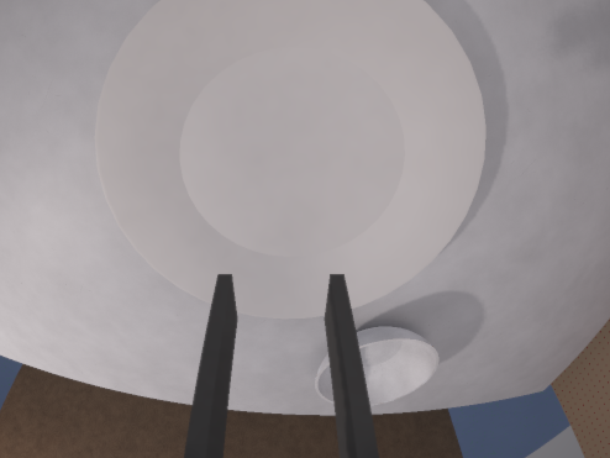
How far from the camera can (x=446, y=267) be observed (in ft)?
0.935

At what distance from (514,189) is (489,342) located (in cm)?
22.0

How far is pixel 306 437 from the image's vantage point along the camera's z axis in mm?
696

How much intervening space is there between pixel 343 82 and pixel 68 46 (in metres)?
0.185

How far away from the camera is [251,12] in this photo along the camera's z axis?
0.158 meters

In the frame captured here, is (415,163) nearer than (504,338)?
Yes

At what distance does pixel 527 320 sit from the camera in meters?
0.350

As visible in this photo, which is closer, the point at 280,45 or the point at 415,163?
the point at 280,45

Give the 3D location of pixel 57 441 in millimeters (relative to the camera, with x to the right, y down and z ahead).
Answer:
(-557, 490, 504)

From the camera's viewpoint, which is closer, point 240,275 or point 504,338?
point 240,275

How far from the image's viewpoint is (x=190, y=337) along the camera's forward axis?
315 millimetres

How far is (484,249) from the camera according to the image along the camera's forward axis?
278 millimetres

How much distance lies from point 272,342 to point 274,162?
0.631 ft

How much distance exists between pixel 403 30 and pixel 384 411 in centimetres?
47.7

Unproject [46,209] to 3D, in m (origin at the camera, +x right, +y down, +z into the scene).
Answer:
(-0.217, -0.017, 0.223)

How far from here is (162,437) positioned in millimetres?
611

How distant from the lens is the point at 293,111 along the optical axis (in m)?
0.199
